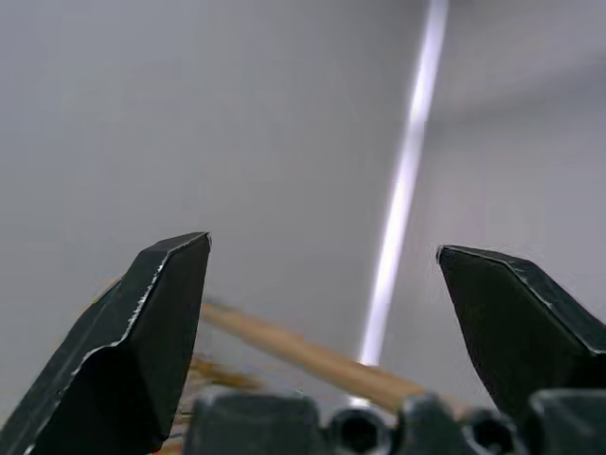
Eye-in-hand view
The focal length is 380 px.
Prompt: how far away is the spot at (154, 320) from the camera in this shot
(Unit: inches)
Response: The spot at (154, 320) sits about 2.6 in away.

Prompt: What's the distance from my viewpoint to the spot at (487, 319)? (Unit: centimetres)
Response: Maybe 8.0 cm.

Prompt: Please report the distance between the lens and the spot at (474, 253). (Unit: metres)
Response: 0.088 m, roughly.

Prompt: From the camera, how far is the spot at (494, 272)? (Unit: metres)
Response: Maybe 0.077 m.

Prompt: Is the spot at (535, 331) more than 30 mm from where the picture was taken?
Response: yes

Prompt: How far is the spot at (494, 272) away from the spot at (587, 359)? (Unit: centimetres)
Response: About 2.3 cm.

